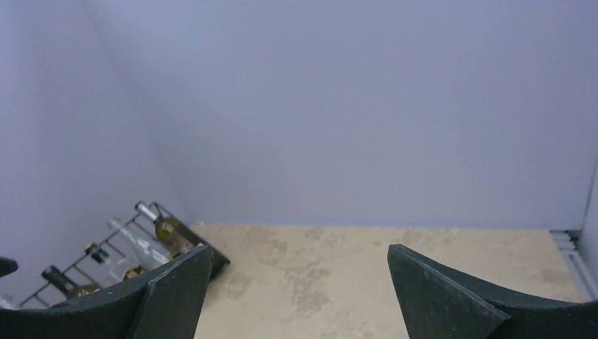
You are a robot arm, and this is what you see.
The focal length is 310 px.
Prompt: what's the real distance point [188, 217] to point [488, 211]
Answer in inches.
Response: about 39.2 inches

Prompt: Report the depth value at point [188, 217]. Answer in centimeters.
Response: about 117.0 centimeters

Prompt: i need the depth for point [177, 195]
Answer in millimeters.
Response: about 1136 millimeters

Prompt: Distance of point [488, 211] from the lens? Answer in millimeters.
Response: about 762 millimeters

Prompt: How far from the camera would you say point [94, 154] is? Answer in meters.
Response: about 0.883 meters

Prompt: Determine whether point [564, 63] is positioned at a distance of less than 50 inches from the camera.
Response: yes

